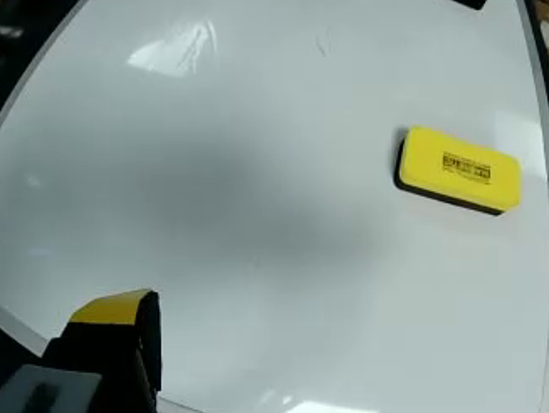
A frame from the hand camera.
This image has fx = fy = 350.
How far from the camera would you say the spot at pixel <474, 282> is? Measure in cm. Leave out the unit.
25.0
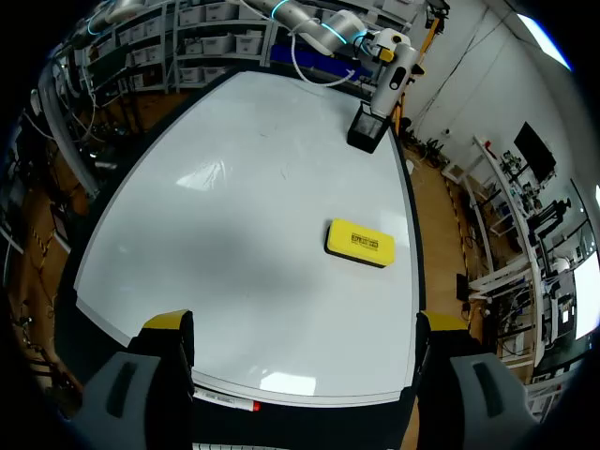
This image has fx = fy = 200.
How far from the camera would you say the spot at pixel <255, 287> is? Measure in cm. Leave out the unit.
24.3
